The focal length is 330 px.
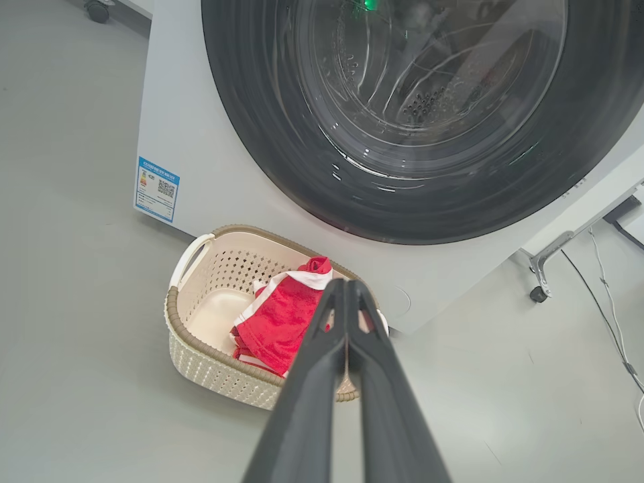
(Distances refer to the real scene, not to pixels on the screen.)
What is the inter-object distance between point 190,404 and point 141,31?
3.802ft

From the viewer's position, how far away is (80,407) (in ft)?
1.301

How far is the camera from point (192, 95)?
0.447 metres

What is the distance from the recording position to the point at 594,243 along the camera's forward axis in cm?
210.1

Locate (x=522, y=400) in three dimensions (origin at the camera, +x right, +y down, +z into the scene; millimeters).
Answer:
(495, 393, 738)

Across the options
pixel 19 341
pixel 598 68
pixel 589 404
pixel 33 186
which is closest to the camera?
pixel 598 68

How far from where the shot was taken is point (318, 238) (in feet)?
1.805

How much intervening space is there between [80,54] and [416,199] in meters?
0.958

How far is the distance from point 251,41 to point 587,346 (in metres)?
1.397

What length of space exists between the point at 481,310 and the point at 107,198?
945 mm

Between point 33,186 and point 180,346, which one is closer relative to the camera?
point 180,346

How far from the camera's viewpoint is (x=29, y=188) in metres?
0.567

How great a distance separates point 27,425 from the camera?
0.364m

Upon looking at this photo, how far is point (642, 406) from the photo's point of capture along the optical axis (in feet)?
3.212

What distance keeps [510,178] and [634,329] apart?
174.1cm

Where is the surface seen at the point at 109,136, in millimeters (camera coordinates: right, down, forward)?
(-442, -218, 729)

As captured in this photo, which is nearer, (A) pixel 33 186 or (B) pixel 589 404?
(A) pixel 33 186

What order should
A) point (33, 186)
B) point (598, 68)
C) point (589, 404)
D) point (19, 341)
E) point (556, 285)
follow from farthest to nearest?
point (556, 285)
point (589, 404)
point (33, 186)
point (19, 341)
point (598, 68)

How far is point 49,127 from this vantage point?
675 mm

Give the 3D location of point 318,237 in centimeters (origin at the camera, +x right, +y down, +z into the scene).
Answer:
(-0.4, -0.3, 55.0)

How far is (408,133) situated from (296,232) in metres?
0.234

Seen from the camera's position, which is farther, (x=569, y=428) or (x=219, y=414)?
(x=569, y=428)

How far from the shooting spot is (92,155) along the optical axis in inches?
26.46
